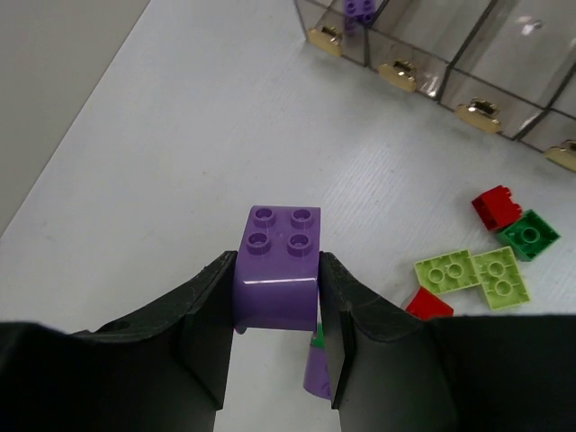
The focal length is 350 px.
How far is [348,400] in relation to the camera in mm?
68

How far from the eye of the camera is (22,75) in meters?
0.368

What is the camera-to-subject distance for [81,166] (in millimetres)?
430

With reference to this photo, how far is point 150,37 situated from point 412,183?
36.0 centimetres

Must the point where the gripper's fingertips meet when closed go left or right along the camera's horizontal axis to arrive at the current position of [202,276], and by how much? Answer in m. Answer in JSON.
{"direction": "left", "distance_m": 0.022}

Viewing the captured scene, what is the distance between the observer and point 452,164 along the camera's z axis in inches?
13.05

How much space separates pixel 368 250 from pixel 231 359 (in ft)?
0.574

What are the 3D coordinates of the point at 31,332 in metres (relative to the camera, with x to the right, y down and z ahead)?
(-0.027, 0.012, 0.036)

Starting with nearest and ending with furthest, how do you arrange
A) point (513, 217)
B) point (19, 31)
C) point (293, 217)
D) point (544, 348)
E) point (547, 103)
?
point (544, 348), point (293, 217), point (513, 217), point (547, 103), point (19, 31)

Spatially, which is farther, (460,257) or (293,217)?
(460,257)

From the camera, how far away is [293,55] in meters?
0.385

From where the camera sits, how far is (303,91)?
1.236ft

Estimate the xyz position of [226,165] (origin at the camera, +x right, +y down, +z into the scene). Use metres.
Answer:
(-0.070, -0.061, 0.385)

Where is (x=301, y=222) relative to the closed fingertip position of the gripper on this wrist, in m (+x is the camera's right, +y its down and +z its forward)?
(0.010, -0.016, -0.003)

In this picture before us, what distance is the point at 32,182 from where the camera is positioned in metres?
0.441

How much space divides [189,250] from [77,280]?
0.147 m

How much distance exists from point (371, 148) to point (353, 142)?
1.9 cm

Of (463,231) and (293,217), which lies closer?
(293,217)

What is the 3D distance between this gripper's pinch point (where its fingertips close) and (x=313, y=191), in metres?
0.217

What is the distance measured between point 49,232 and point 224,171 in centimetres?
23.7

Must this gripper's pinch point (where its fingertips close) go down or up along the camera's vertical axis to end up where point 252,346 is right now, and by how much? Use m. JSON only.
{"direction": "down", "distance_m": 0.109}

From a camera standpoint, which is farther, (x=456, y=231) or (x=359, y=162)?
(x=359, y=162)

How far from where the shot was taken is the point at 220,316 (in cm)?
10.9

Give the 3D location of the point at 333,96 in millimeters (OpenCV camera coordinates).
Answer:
(45, -130, 368)

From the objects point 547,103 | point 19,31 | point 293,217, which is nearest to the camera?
point 293,217

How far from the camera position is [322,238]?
1.149ft

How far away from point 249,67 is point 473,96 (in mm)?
235
